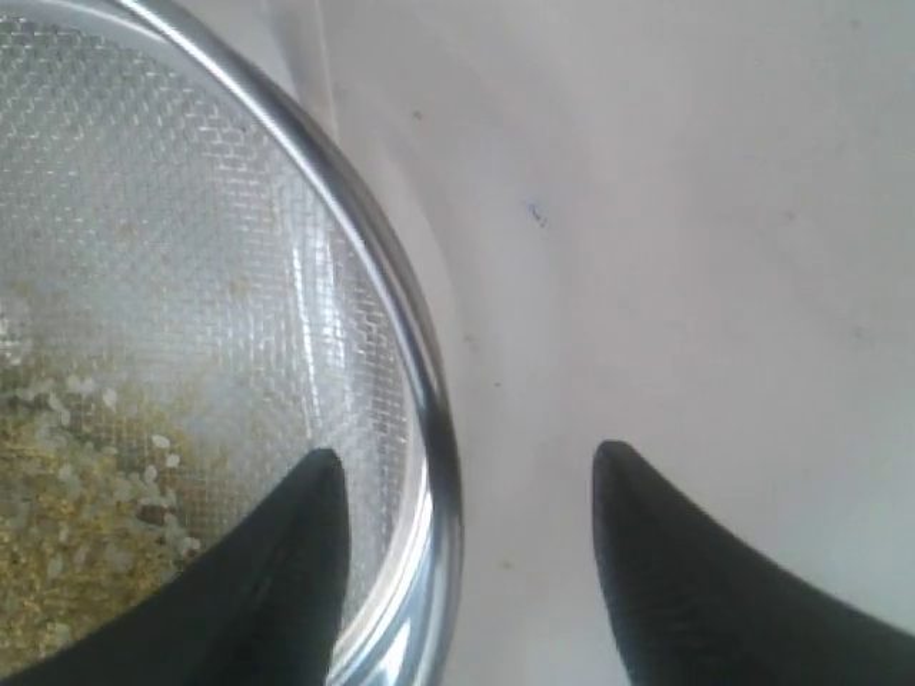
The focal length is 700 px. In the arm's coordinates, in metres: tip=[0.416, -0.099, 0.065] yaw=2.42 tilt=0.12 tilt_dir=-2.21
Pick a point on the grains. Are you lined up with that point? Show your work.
Grains: pixel (70, 499)
Where the gripper would land: (460, 391)
Offset right in the picture ~ -0.093 m
Offset up in the picture ~ -0.025 m
Picture right, in the arm's axes = (cos(yaw), sin(yaw)) = (cos(2.42), sin(2.42)) = (-0.751, 0.661)
Picture up, in the arm's axes = (-sin(yaw), cos(yaw)) = (-0.661, -0.751)
Move = offset right * picture right + offset up * picture up = -0.093 * (-0.751, 0.661) + (-0.025) * (-0.661, -0.751) = (0.086, -0.043) m
Target = tip + move = (0.416, -0.099) + (0.086, -0.043) = (0.502, -0.142) m
Length of the move = sqrt(0.086**2 + (-0.043)**2) = 0.096 m
Lined up (within 0.02 m)? 0.096 >= 0.02, so no
